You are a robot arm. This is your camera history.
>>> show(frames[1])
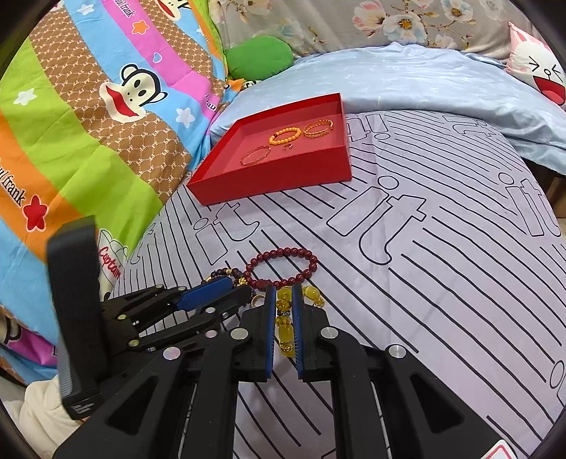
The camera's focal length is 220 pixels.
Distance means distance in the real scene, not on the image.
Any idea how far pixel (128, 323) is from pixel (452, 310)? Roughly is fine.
240 mm
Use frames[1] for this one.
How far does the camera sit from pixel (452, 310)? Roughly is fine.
126 mm
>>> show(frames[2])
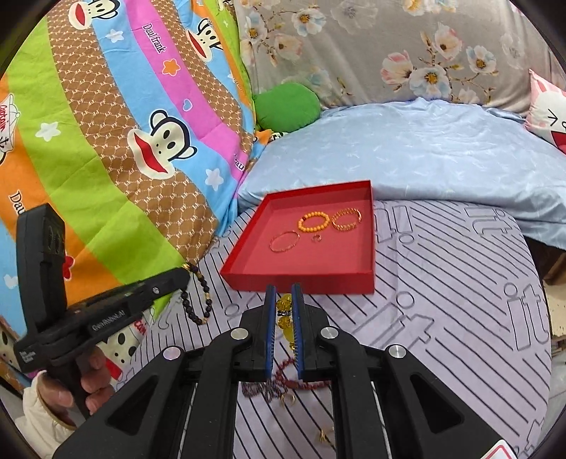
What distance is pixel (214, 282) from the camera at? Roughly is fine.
407 mm
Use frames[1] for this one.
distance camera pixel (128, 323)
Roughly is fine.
116 mm
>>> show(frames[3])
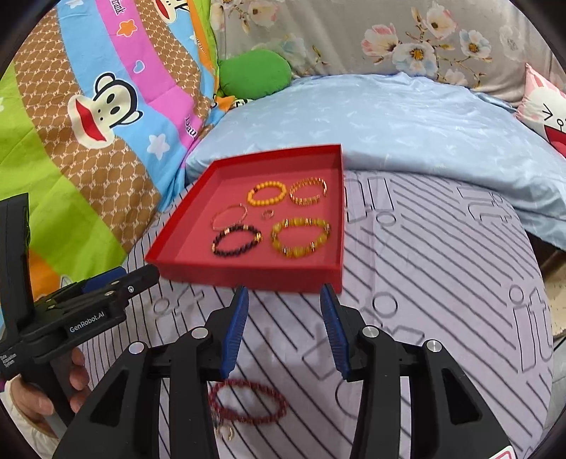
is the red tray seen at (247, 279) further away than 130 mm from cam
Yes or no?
yes
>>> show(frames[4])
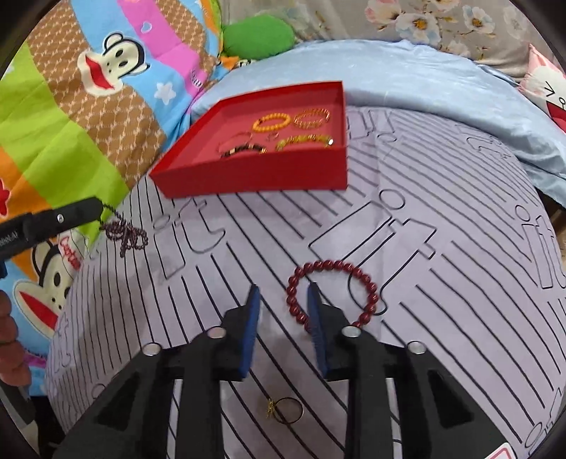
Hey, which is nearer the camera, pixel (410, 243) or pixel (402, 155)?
pixel (410, 243)
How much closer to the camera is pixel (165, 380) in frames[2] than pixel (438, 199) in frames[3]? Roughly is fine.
210 mm
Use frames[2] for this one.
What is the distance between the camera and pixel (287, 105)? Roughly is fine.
931 mm
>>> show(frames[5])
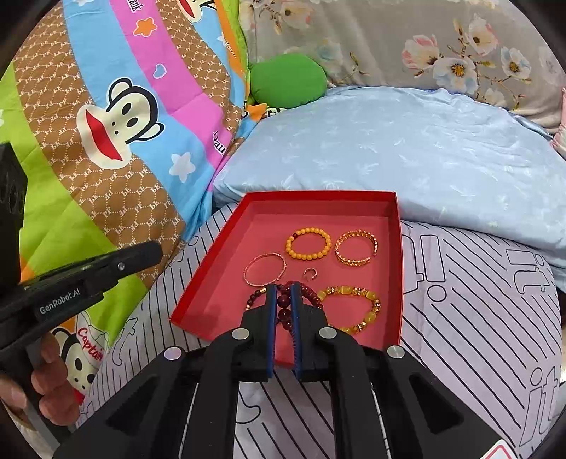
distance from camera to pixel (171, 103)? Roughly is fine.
385 mm
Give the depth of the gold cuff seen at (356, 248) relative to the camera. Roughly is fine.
284 mm
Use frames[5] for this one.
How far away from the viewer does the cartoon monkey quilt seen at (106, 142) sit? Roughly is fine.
287 mm
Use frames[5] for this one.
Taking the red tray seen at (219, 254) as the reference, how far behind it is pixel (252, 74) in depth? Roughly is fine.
409 mm
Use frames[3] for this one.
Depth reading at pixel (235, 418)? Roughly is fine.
140 mm
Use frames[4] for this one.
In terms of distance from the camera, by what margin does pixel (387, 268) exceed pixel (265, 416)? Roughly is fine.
41 mm
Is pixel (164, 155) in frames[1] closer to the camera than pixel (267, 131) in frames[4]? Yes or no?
no
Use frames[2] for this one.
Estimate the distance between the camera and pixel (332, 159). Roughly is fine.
568 mm
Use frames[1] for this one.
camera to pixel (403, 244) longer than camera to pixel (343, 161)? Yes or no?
no
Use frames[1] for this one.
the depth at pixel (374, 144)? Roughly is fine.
285 mm
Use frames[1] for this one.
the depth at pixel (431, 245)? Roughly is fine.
165 mm
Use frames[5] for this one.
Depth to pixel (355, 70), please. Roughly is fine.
726 mm
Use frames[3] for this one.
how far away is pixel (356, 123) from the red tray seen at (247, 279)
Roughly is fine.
398 mm
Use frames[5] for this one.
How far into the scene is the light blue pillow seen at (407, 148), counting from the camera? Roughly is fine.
373 mm
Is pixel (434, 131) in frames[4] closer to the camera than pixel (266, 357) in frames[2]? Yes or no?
no
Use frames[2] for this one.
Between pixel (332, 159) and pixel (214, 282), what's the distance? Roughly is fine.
435 mm
